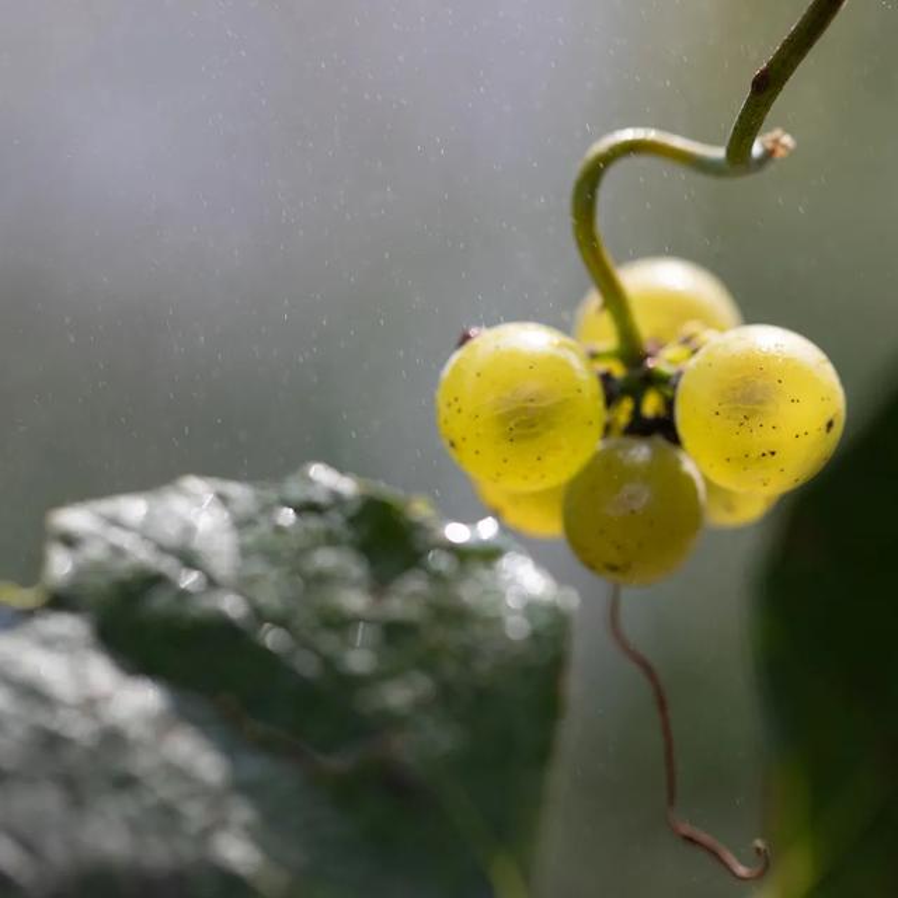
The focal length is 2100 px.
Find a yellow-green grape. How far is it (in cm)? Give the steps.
Location: (759, 410)
Edge pixels: (749, 326), (771, 494)
Apparent size = √((771 - 749)² + (494 - 326)²) = 169 px
True size ≈ 1.5 cm
Distance = focal length · true size / apparent size = 2100 · 1.5 / 169 = 18.6 cm
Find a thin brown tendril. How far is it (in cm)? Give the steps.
Location: (669, 759)
Edge pixels: (613, 588), (737, 877)
Apparent size = √((737 - 613)² + (877 - 588)²) = 314 px
True size ≈ 2.8 cm
Distance = focal length · true size / apparent size = 2100 · 2.8 / 314 = 18.7 cm
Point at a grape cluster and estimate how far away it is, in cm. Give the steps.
Location: (639, 421)
Edge pixels: (445, 441), (843, 401)
Apparent size = √((843 - 445)² + (441 - 401)²) = 400 px
True size ≈ 3.6 cm
Distance = focal length · true size / apparent size = 2100 · 3.6 / 400 = 18.9 cm
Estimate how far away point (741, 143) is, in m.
0.180
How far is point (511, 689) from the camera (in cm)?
16.4
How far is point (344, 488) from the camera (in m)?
0.172
